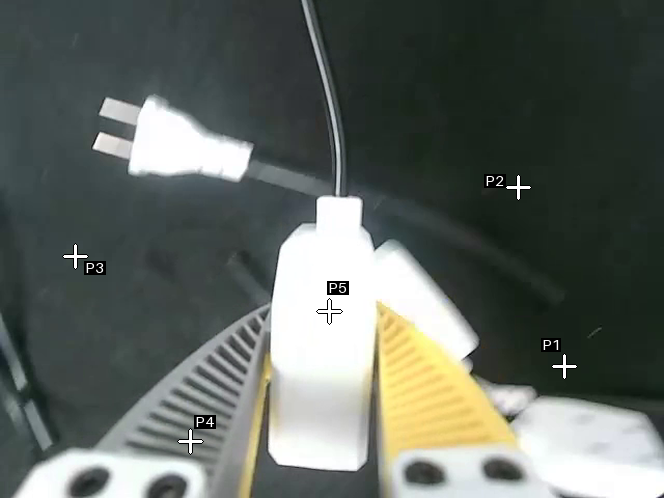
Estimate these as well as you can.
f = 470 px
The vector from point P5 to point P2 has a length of 9.7 cm.
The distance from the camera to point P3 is 18.4 cm.
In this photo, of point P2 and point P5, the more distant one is point P2.
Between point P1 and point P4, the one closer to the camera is point P4.
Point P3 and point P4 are 12.8 cm apart.
